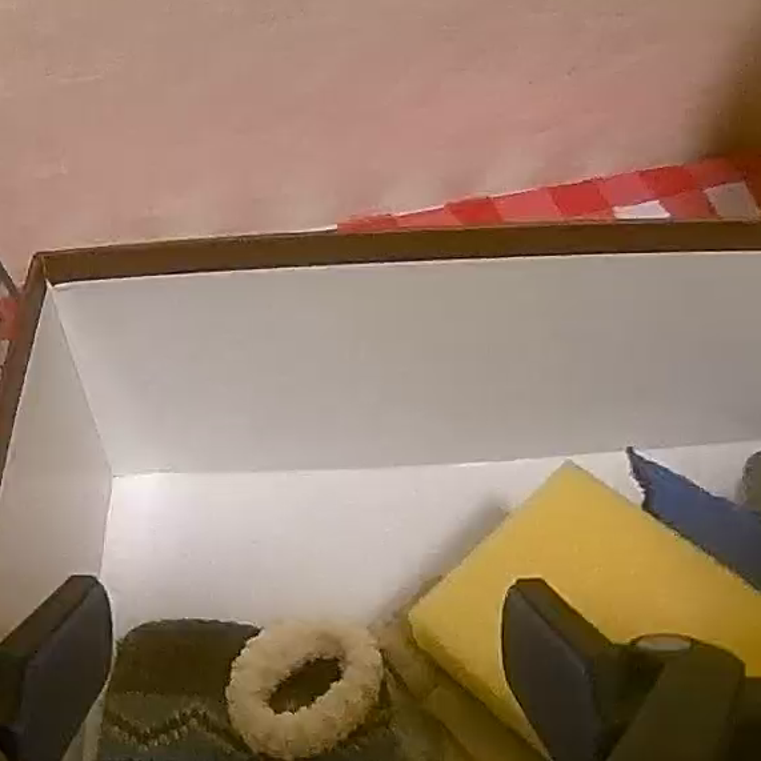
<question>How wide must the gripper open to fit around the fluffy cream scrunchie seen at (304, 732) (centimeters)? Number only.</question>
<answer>5</answer>
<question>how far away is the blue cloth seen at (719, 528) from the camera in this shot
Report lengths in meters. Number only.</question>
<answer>0.27</answer>
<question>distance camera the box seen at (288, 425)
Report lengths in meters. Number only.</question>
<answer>0.36</answer>
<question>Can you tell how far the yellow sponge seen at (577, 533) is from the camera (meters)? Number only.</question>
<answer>0.28</answer>
